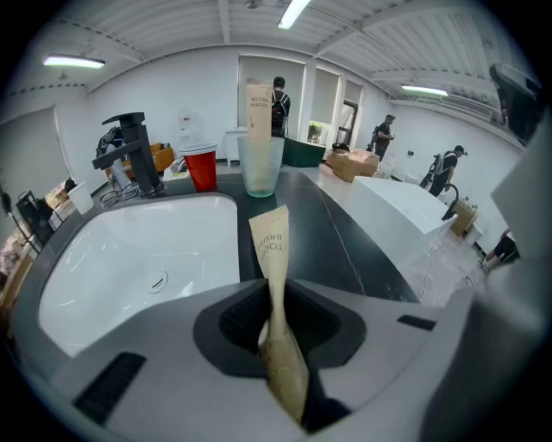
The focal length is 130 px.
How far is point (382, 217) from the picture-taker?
74.3 cm

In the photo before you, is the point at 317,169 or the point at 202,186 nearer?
the point at 202,186

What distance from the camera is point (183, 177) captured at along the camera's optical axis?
158.9 centimetres

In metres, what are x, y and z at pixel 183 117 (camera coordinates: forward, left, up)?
(1.817, 1.795, 1.933)

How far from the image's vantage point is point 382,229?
0.748 meters

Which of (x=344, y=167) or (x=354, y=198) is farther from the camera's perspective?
(x=344, y=167)

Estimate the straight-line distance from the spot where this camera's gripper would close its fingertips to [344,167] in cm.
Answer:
290.0

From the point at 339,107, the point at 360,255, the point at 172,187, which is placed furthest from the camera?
the point at 339,107

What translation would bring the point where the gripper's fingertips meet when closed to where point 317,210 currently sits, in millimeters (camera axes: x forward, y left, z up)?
(115, -67, 66)

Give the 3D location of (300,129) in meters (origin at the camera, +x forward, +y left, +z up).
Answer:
(2.828, -0.617, 2.168)

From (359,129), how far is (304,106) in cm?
193.6

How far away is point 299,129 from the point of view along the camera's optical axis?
2.849 m

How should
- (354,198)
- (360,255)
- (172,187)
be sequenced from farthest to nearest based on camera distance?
1. (354,198)
2. (172,187)
3. (360,255)

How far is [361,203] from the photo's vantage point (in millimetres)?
917

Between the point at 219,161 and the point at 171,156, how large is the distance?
1141 millimetres

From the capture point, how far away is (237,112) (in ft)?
7.686

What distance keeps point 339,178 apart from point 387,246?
2190 mm

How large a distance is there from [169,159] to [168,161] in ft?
0.181

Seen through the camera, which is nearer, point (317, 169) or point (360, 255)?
point (360, 255)

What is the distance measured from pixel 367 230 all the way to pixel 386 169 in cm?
378.1

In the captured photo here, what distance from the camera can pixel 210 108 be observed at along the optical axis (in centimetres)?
209.1

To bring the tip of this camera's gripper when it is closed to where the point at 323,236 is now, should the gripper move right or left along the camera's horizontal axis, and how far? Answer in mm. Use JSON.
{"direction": "right", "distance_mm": 59}

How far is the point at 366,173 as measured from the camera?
91.31 inches

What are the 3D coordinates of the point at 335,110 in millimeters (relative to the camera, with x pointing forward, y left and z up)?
(2676, -1604, 2858)

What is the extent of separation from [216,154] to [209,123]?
0.752m

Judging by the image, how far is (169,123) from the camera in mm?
1948
